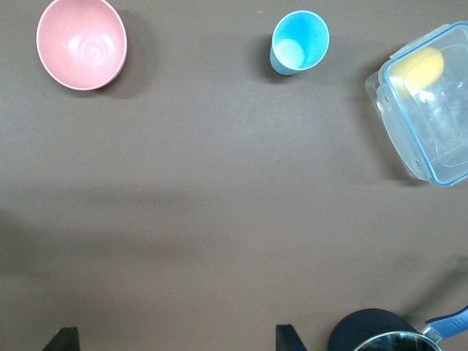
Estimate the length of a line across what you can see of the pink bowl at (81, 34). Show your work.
True size: about 13.2 cm
Edge pixels: (37, 45), (127, 45)
Size in pixels = 127 - 37 = 90 px
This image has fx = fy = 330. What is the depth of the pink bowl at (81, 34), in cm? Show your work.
Depth = focal length * true size / size in pixels = 330 * 13.2 / 90 = 48.4 cm
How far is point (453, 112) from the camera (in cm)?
48.1
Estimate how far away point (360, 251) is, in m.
0.574
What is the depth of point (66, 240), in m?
0.590
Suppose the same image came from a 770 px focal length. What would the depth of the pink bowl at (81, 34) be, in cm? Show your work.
Depth = focal length * true size / size in pixels = 770 * 13.2 / 90 = 112.9 cm
